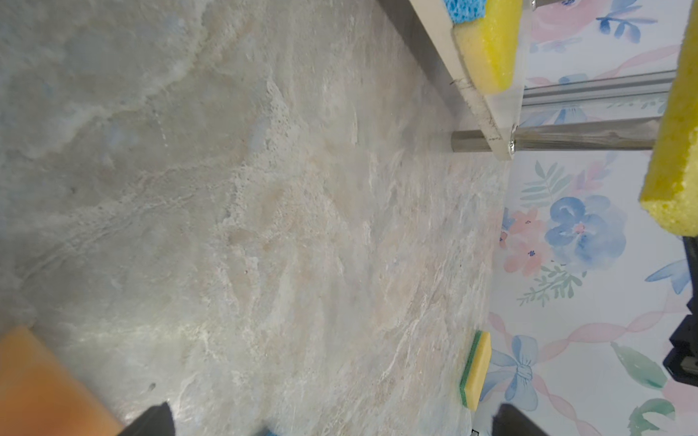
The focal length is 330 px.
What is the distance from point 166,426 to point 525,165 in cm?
87.5

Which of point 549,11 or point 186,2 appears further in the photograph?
point 549,11

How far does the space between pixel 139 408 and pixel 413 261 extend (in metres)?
0.271

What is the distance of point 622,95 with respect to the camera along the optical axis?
722 mm

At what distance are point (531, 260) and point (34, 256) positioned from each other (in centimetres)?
83.8

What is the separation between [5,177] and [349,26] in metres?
0.199

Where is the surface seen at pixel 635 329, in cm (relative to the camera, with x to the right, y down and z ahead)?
(53.8, 19.7, 65.0)

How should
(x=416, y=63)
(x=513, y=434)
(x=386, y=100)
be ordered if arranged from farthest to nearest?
(x=416, y=63), (x=386, y=100), (x=513, y=434)

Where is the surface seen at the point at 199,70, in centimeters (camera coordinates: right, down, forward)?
(-6.4, -5.9, 14.1)

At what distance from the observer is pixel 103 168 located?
4.50 inches

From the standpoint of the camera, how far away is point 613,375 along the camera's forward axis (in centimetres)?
65.2

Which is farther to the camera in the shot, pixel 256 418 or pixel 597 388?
pixel 597 388

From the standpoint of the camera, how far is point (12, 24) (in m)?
0.093

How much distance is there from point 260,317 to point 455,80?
0.678 feet

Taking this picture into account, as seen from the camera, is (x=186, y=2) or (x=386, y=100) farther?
(x=386, y=100)

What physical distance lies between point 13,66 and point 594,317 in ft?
2.830

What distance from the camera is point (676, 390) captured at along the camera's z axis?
23.77 inches

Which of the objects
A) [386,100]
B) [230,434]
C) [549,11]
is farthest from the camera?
[549,11]

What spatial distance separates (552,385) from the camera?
69.7 cm

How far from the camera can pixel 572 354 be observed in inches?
27.19

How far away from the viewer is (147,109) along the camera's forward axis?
0.125 m

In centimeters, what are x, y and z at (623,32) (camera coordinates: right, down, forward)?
(47.3, -29.9, 61.8)

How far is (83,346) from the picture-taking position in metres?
0.112
